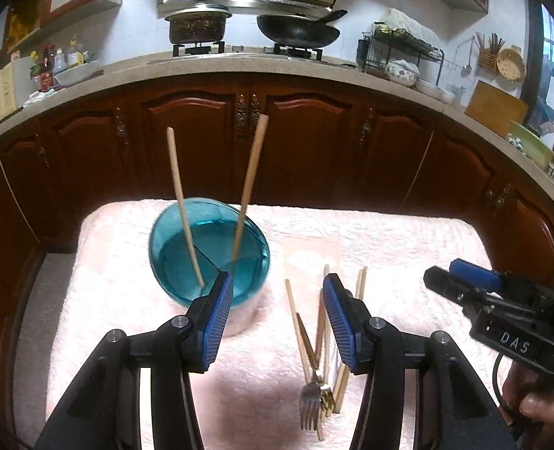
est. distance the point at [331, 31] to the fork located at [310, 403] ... 102.2 centimetres
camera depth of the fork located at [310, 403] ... 20.9 centimetres
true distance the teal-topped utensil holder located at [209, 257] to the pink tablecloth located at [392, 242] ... 31.4 centimetres
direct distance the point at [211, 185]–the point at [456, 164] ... 97.2 centimetres
